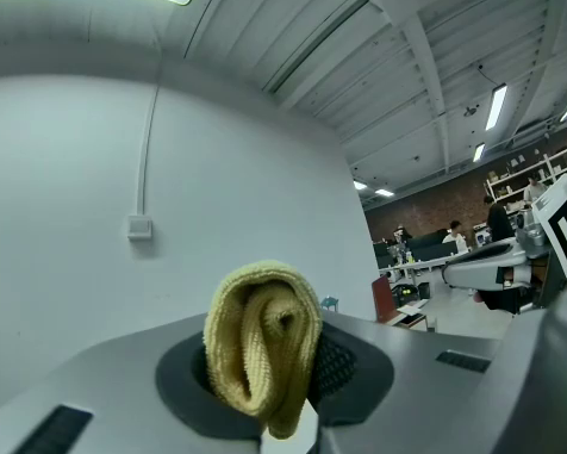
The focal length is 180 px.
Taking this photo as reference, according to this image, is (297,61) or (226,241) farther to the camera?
(297,61)

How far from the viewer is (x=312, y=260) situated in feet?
3.672

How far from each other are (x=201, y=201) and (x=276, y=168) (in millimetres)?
558

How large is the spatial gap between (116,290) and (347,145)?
9.397ft

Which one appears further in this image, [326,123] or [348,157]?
[348,157]

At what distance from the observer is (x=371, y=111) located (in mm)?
1780

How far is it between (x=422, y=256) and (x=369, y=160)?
2.024m

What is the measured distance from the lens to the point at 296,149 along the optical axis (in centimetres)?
131.1

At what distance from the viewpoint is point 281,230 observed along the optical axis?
39.67 inches

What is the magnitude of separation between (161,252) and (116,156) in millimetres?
430

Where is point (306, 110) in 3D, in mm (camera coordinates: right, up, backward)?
(251, 1199, -1631)

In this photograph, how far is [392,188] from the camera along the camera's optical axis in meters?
4.803

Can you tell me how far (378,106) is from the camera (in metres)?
1.710

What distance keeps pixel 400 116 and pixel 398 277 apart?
3835mm

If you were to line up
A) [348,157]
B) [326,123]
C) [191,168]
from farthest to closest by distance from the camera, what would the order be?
[348,157] > [326,123] > [191,168]

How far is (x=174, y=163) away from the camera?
679 millimetres

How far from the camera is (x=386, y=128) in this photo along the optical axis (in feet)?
6.967

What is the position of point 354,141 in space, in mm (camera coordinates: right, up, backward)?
(1035, 1227, -2344)

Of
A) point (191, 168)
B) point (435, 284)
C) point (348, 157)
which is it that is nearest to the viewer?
point (191, 168)

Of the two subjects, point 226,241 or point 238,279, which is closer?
point 238,279

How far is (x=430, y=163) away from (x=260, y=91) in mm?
4540

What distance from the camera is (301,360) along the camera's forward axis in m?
0.074

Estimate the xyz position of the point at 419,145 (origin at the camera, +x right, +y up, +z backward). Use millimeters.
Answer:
(2571, 1474, -2734)
